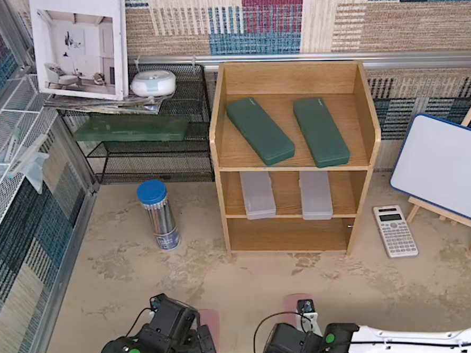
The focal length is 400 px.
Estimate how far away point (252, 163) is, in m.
0.815
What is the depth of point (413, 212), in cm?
109.4
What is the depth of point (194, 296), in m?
0.988
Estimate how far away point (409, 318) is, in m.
0.971
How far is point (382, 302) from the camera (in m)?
0.969
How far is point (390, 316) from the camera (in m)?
0.947
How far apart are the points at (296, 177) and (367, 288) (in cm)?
32.8
